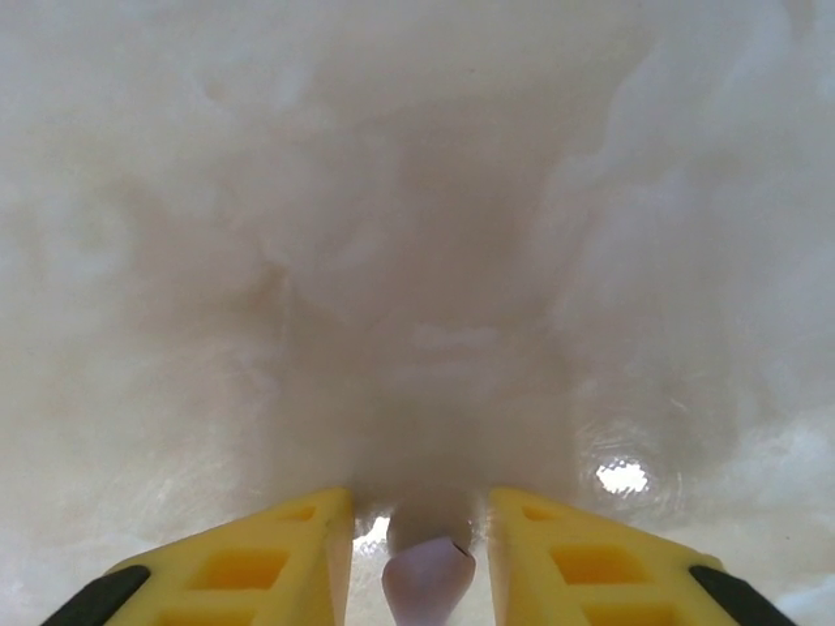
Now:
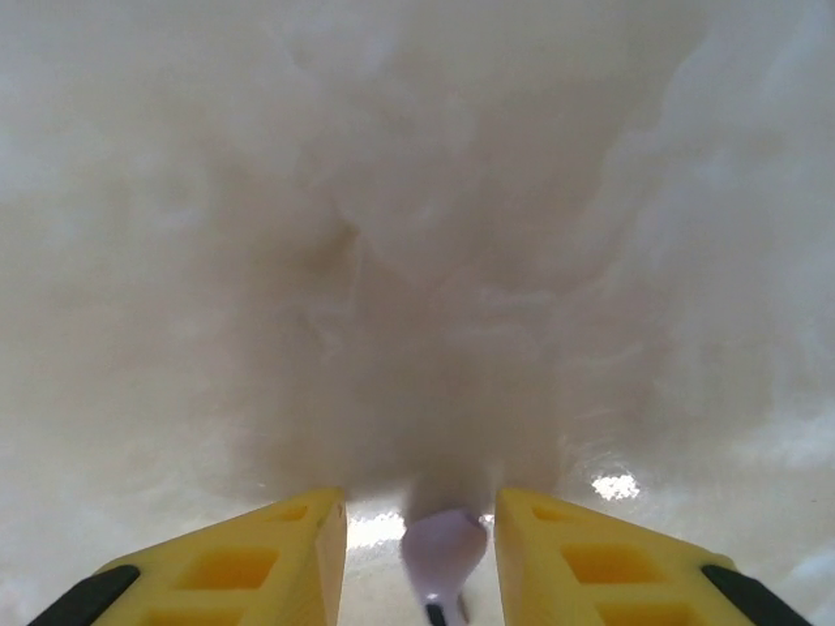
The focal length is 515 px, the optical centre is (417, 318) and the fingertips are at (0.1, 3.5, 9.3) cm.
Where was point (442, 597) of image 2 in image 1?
out of view
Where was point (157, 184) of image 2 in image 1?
[72, 229]
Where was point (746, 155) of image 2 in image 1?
[704, 176]
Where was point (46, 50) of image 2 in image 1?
out of view
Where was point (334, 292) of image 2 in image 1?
[266, 335]
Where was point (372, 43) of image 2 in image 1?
[287, 72]
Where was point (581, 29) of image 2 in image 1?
[512, 47]
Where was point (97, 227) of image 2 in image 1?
[14, 274]
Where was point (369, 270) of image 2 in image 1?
[299, 312]
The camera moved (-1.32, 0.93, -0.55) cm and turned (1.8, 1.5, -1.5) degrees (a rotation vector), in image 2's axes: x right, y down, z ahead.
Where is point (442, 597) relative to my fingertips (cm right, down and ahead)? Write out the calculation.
Match in image 1: out of view, so can't triangulate
Estimated depth ≈ 9.5 cm
Right of the camera = (x - centre x) · depth / focal length = (442 - 417) · 9.5 / 515 = 0.5 cm
Down from the camera = (y - centre y) · depth / focal length = (597 - 318) · 9.5 / 515 = 5.1 cm
Offset = (right, down, depth) - fingertips = (0.5, 5.1, 9.5) - (0.1, 3.5, 9.3) = (0.4, 1.6, 0.2) cm
Would the fingertips close on that exact spot? maybe
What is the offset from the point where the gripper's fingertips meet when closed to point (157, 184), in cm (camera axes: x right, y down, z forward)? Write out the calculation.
Match in image 1: (72, 229)
Lens distortion: small
With the camera's turn undone = (72, 229) rotated by (-1.8, -1.5, 1.5) degrees = (56, 235)
Parallax in x = 56 - 157 = -101 px
Pixels from centre = 56 - 417 = -361 px
Depth = (focal length · move right - pixels from centre · move ahead) / parallax = (515 · (-1.32) - (-361) · (-0.55)) / (-101) = (-679.8 - 198.55) / (-101) = -878.35 / (-101) = 8.7 cm
Right of the camera = (x - centre x) · depth / focal length = (157 - 417) · 8.7 / 515 = -4.4 cm
Down from the camera = (y - centre y) · depth / focal length = (184 - 318) · 8.7 / 515 = -2.3 cm
Offset = (right, down, depth) - fingertips = (-4.4, -2.3, 8.7) - (0.1, 3.5, 9.3) = (-4.5, -5.8, -0.6) cm
Would the fingertips close on that exact spot? no
